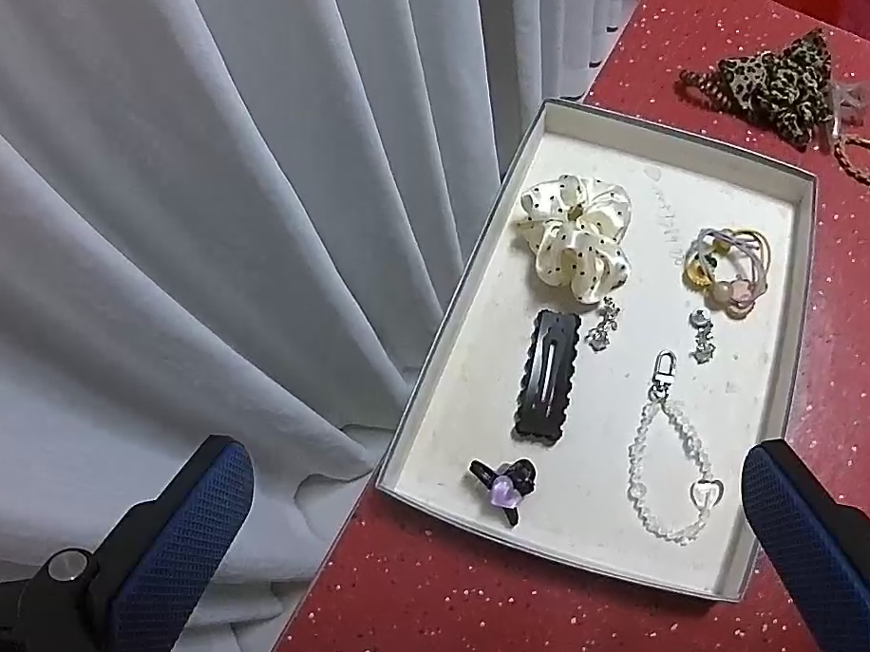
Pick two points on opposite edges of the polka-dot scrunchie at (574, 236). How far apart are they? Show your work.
Actual span ≈ 6.9 cm
Edges: (517, 238), (621, 243)
Span in the image = √((621 - 517)² + (243 - 238)²) = 104 px
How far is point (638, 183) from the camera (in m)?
0.414
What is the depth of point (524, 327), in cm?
37.2
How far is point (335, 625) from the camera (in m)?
0.294
